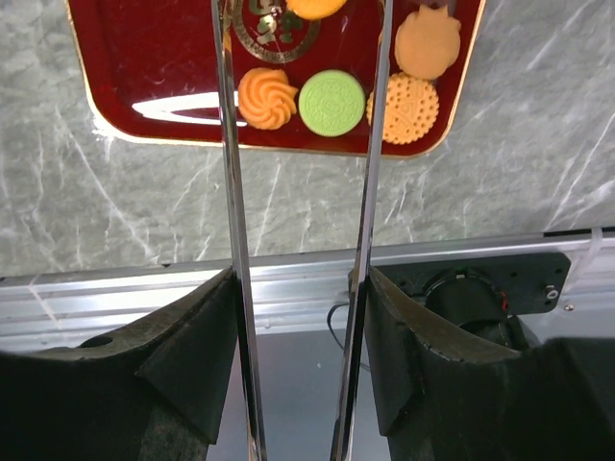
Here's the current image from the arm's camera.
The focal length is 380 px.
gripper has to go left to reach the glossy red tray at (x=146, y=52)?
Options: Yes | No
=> Yes
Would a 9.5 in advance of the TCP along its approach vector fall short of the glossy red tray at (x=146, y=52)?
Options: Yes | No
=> No
